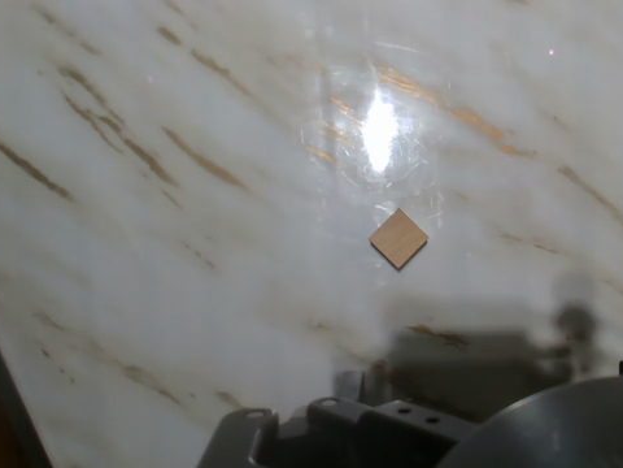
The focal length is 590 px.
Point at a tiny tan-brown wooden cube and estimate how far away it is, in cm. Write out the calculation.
Location: (399, 238)
Endpoints: (383, 255), (414, 223)
Apparent size = √((414 − 383)² + (255 − 223)²) = 45 px
Real size ≈ 3.2 cm
Distance = focal length × real size / apparent size = 590 × 3.2 / 45 = 42.0 cm
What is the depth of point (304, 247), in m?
0.430
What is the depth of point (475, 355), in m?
0.432
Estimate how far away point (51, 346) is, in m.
0.432
